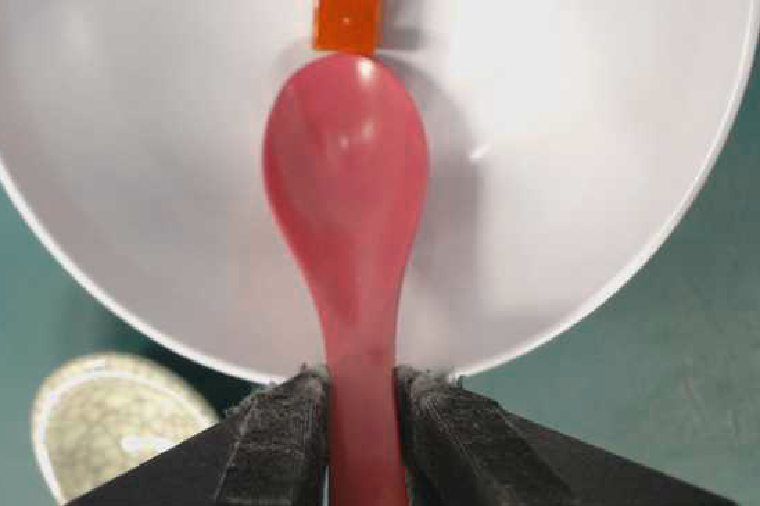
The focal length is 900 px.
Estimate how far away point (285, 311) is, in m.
0.209
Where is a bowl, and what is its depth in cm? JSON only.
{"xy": [592, 208], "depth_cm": 18.5}
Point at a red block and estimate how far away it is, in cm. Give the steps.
Position in the image: (350, 24)
Endpoints: (314, 28), (382, 28)
Apparent size = 382 - 314 = 68 px
True size: about 1.5 cm
Depth = focal length * true size / apparent size = 900 * 1.5 / 68 = 19.9 cm
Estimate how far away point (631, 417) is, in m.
0.257
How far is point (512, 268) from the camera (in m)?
0.195
